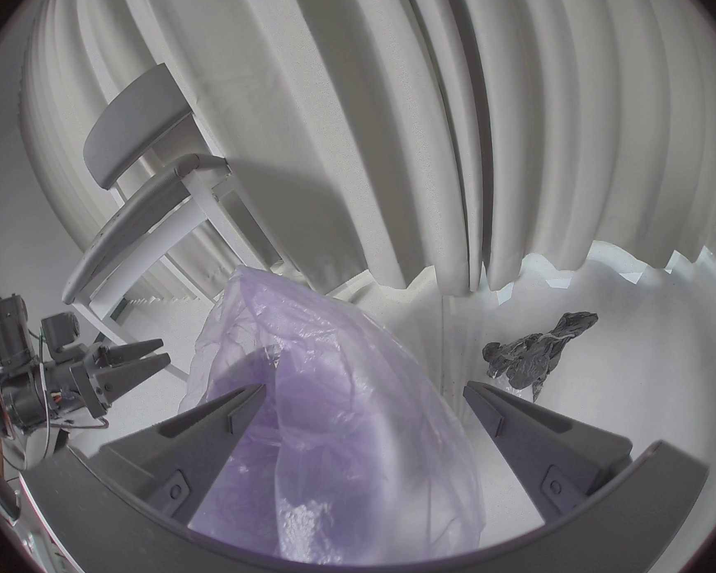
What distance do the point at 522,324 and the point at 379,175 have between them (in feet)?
1.220

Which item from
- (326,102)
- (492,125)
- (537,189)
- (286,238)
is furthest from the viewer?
(286,238)

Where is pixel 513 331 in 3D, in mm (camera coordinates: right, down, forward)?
(290, 85, 339)

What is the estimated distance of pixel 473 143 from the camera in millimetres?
208

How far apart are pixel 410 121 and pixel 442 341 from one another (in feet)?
1.196

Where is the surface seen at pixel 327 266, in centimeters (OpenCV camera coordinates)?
(-7.7, -4.8, 52.5)

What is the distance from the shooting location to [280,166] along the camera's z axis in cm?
35.6

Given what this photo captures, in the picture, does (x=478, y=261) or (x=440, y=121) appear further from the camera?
(x=478, y=261)

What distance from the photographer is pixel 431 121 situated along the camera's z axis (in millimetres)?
200

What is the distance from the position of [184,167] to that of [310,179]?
0.234 metres

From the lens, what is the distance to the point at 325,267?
52.3 cm

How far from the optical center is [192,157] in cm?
21.3

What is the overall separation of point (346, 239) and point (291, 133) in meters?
0.256

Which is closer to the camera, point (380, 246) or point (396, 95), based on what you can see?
point (396, 95)

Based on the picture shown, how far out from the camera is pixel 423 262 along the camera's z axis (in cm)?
47.0

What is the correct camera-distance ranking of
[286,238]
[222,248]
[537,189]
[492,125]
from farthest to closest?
[222,248] > [286,238] > [537,189] > [492,125]

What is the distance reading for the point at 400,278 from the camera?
452mm

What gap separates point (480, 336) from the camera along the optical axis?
0.360 m

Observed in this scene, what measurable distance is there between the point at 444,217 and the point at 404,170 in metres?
0.111

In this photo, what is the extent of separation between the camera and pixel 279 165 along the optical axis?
1.157ft

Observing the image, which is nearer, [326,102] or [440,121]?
[440,121]

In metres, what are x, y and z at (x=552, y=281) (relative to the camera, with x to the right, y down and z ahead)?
(0.421, -0.008, 0.362)

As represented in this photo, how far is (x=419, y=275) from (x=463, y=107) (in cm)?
38.1
